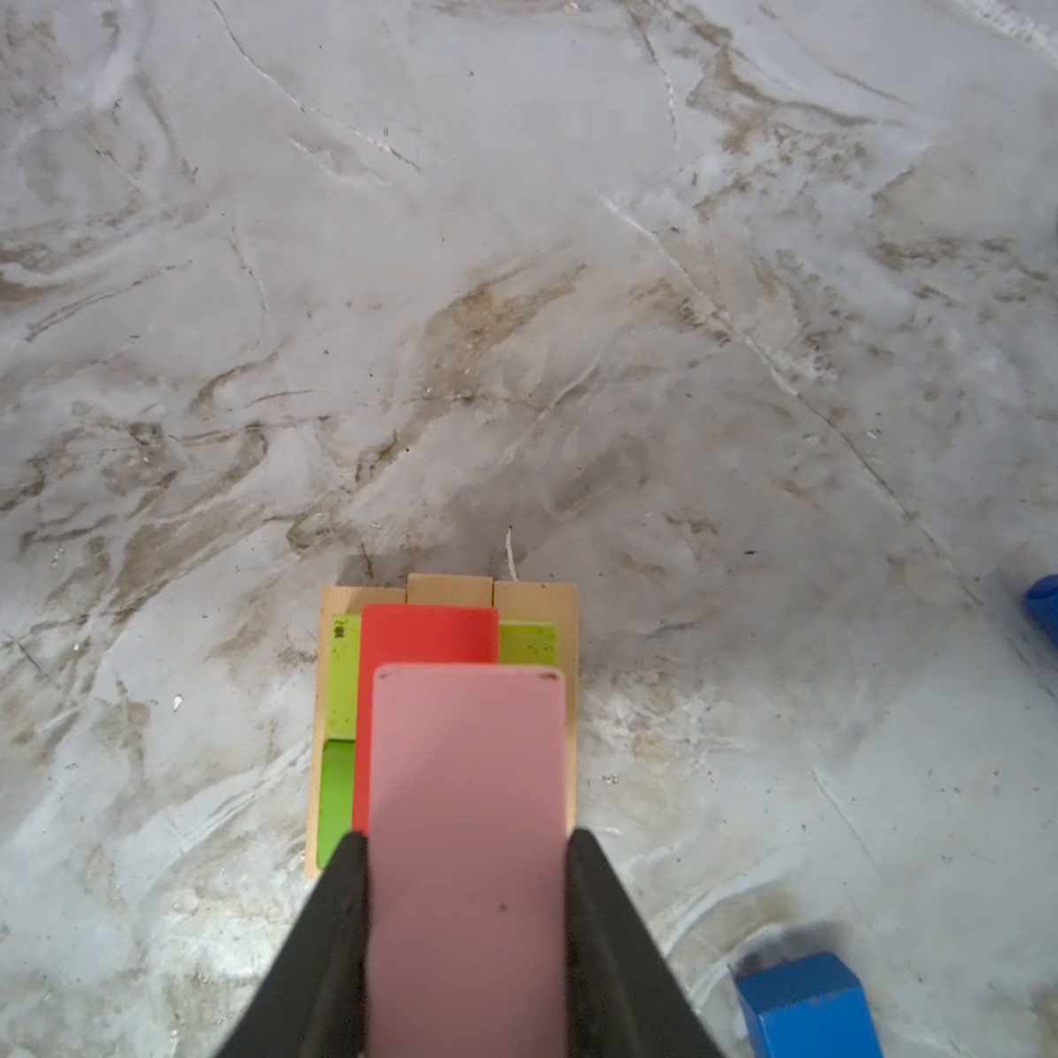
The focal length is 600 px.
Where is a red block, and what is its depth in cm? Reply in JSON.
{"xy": [406, 633], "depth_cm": 12.6}
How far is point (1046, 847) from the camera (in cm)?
17.2
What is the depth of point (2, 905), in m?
0.179
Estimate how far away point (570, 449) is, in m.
0.190
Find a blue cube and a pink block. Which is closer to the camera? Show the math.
Blue cube: pixel (807, 1004), depth ~ 15.6 cm
Pink block: pixel (465, 967), depth ~ 8.3 cm
Depths: 8.3 < 15.6
Closer to the camera: pink block
